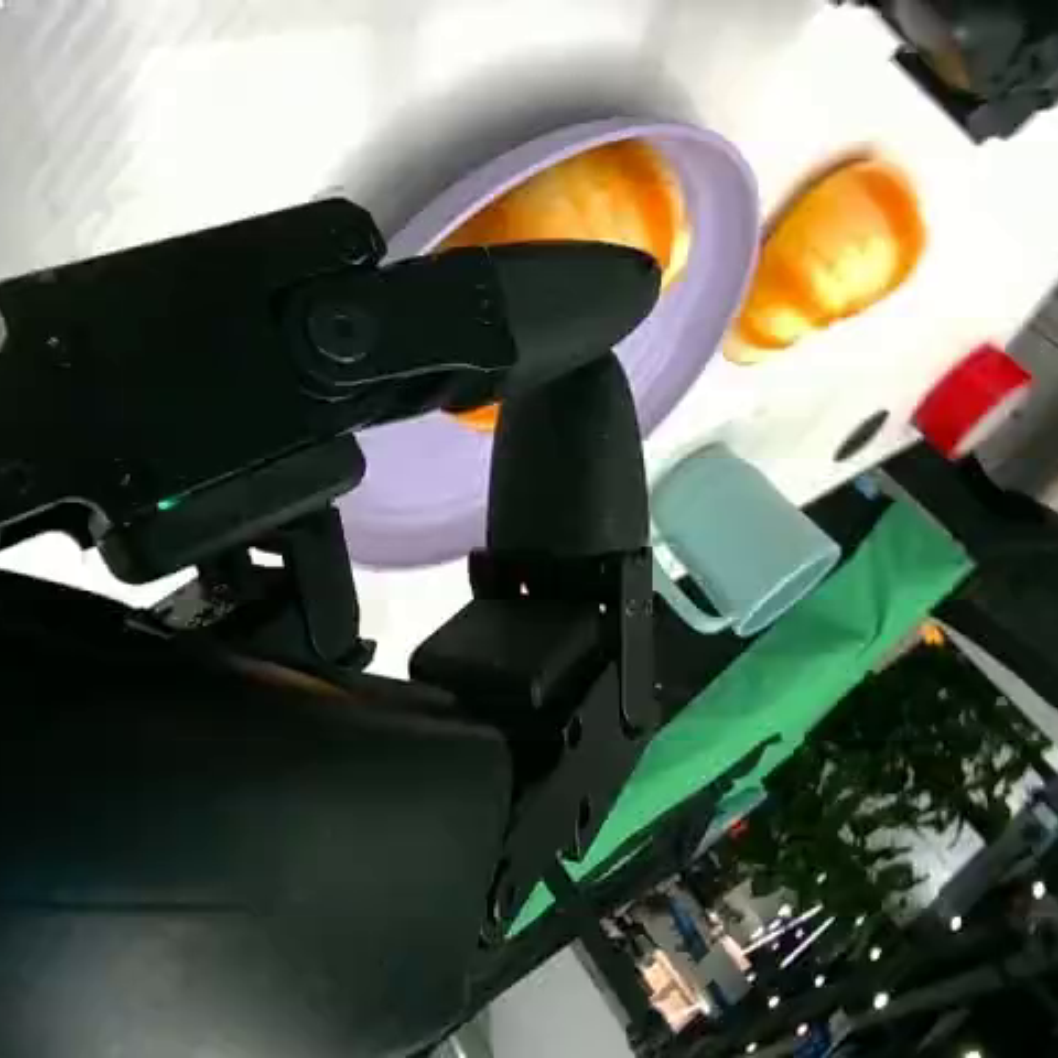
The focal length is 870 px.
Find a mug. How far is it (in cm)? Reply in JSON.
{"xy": [748, 536], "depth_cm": 49.2}
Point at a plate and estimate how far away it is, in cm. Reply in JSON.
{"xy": [706, 245], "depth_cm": 32.9}
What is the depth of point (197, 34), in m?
0.18
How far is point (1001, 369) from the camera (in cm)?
70.6
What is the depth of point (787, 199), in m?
0.36
